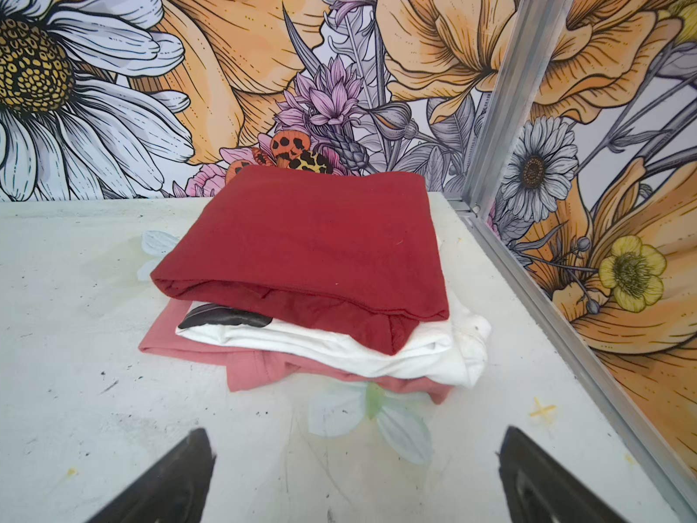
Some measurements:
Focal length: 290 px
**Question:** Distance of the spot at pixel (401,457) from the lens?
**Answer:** The camera is 181 millimetres from the spot at pixel (401,457).

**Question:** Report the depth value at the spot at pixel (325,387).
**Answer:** Roughly 213 millimetres from the viewpoint.

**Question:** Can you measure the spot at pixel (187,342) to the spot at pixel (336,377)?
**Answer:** About 116 millimetres.

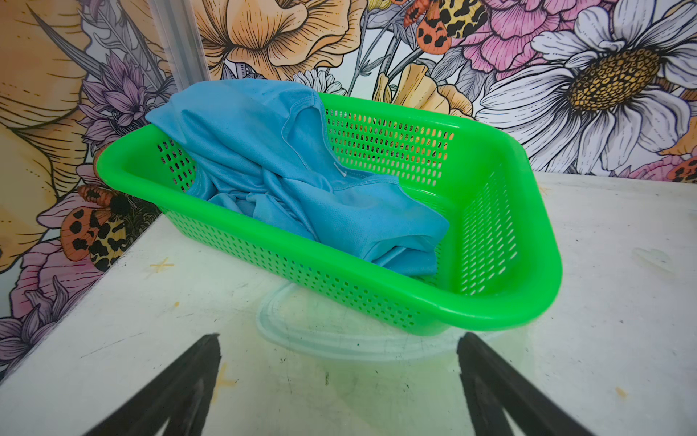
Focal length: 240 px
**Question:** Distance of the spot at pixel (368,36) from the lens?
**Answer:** The camera is 360 millimetres from the spot at pixel (368,36).

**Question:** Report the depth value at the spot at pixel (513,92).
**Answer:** Roughly 380 millimetres from the viewpoint.

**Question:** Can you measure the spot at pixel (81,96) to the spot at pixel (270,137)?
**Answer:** About 196 millimetres.

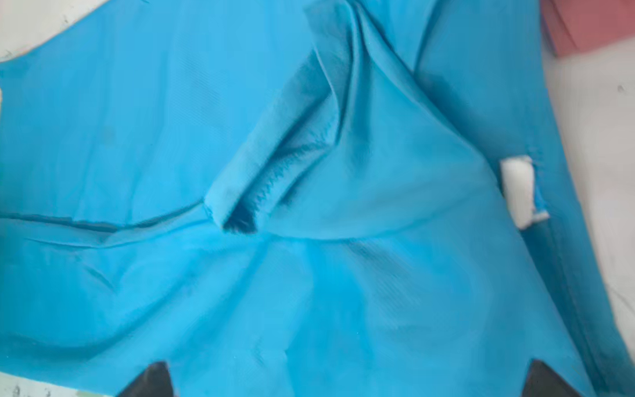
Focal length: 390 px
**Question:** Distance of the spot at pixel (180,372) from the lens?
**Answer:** The camera is 269 millimetres from the spot at pixel (180,372).

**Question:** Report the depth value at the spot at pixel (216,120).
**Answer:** Roughly 273 millimetres from the viewpoint.

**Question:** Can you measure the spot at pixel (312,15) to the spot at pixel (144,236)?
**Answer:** About 193 millimetres.

